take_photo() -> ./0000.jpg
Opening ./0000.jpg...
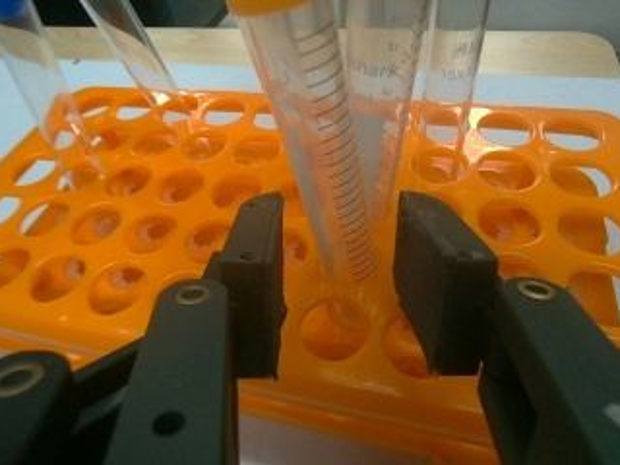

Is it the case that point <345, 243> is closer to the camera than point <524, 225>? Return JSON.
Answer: {"value": true}
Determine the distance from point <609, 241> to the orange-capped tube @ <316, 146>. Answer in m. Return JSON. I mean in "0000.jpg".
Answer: {"value_m": 0.100}
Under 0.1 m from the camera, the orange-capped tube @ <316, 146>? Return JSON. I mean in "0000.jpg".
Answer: {"value": true}
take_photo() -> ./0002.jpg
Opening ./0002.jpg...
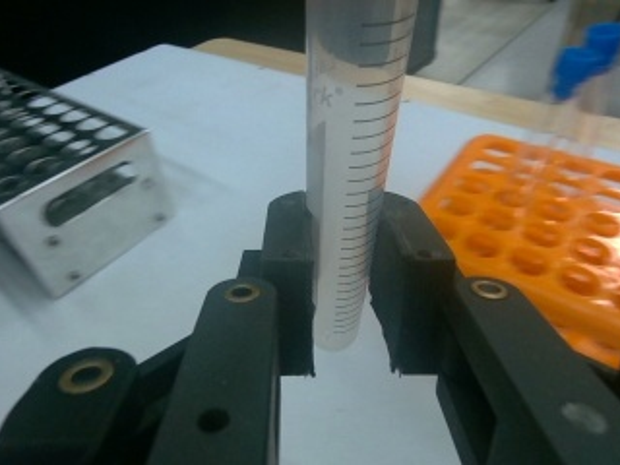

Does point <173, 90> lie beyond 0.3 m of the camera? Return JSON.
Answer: {"value": true}
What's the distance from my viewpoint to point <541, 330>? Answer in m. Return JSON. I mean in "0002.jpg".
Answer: {"value_m": 0.065}
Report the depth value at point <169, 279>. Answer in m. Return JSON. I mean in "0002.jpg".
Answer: {"value_m": 0.275}
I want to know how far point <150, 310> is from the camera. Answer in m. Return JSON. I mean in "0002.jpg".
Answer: {"value_m": 0.258}
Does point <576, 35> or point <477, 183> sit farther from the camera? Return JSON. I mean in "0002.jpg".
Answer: {"value": "point <576, 35>"}
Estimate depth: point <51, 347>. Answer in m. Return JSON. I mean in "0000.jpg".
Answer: {"value_m": 0.137}
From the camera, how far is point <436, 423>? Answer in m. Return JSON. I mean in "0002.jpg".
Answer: {"value_m": 0.196}
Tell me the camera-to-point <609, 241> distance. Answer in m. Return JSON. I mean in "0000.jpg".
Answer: {"value_m": 0.124}
